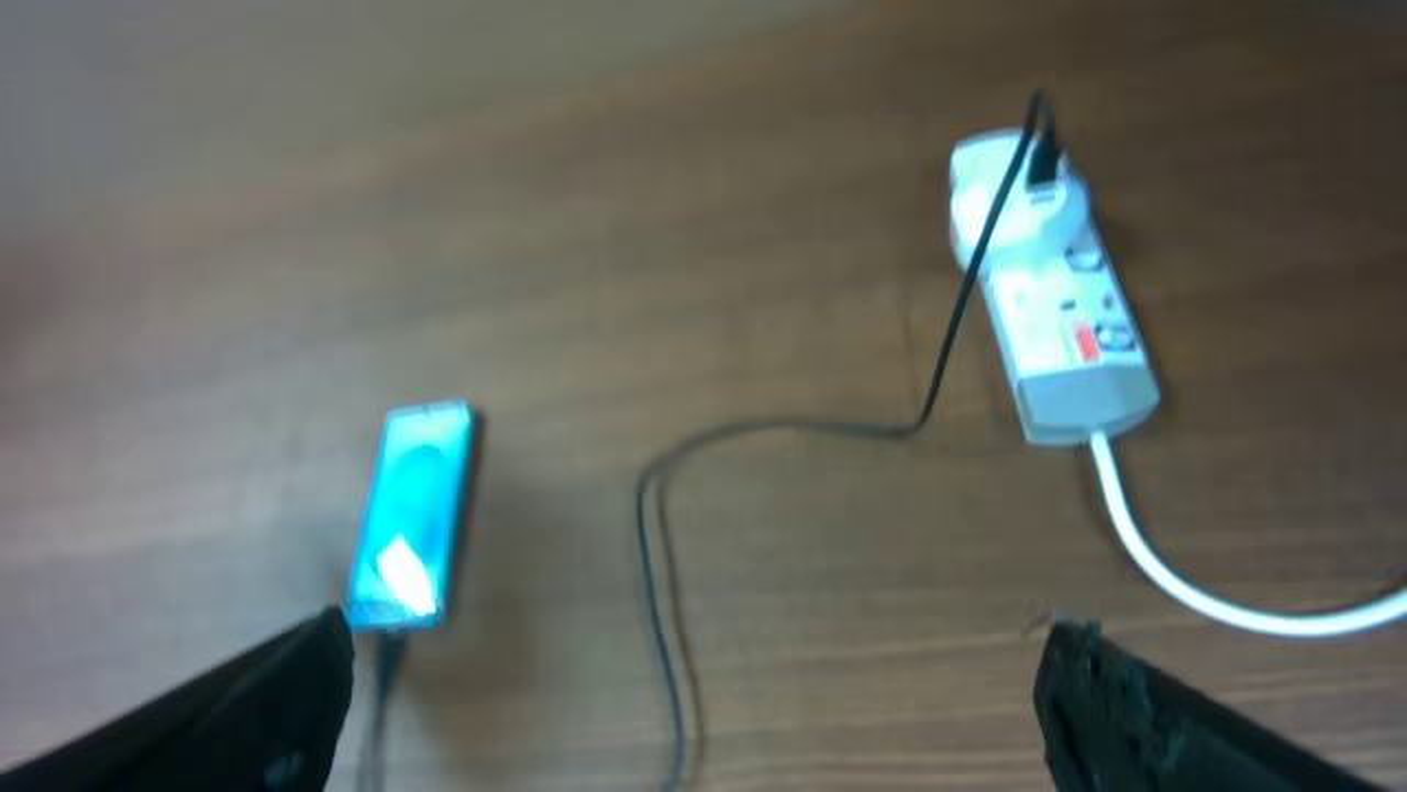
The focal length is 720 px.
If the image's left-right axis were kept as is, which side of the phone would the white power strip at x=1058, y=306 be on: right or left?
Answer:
right
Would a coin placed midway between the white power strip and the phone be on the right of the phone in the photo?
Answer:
yes
